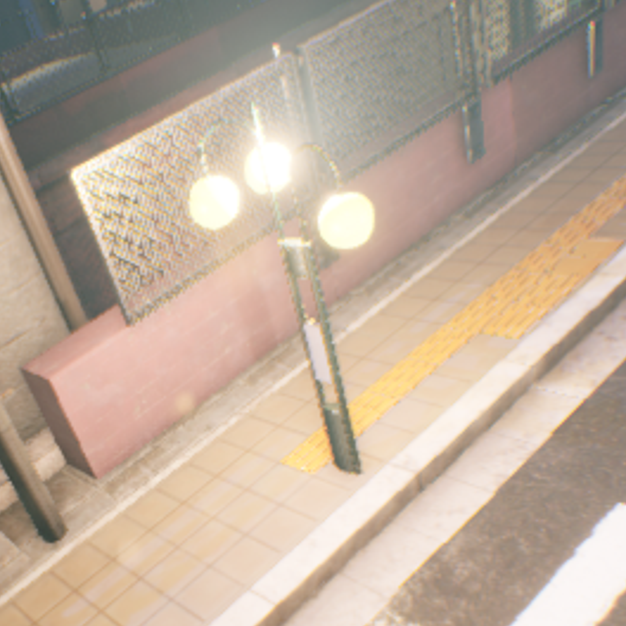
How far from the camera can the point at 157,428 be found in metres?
6.13

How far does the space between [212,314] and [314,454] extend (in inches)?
62.5

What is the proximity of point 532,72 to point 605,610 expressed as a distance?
6.61 m

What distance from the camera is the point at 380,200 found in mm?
7830

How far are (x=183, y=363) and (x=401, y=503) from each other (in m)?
2.20

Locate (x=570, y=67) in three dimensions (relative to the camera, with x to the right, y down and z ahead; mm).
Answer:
(2691, -2556, 9933)

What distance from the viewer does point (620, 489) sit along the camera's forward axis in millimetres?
4964

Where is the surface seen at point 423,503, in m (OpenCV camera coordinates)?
(0.71, 1.30, 5.14)

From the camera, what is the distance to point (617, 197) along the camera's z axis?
8189 mm

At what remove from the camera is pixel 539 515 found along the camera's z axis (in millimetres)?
4879

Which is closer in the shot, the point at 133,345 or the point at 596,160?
the point at 133,345

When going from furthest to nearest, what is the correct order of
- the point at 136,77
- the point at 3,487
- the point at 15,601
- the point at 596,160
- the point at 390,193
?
the point at 136,77 > the point at 596,160 > the point at 390,193 > the point at 3,487 > the point at 15,601

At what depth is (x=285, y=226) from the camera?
22.7ft

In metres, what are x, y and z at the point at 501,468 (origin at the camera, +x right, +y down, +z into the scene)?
(1.22, 1.08, 5.33)

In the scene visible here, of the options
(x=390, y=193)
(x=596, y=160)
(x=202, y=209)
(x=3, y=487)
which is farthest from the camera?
(x=596, y=160)

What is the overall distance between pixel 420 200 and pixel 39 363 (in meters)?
4.33

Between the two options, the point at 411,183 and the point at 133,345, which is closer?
the point at 133,345

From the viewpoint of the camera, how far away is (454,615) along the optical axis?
14.0ft

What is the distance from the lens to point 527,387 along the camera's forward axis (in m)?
6.03

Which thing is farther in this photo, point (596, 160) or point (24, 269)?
point (596, 160)

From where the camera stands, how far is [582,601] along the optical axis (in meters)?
4.24

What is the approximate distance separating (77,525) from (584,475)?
3476mm

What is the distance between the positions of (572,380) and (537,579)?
2.00 metres
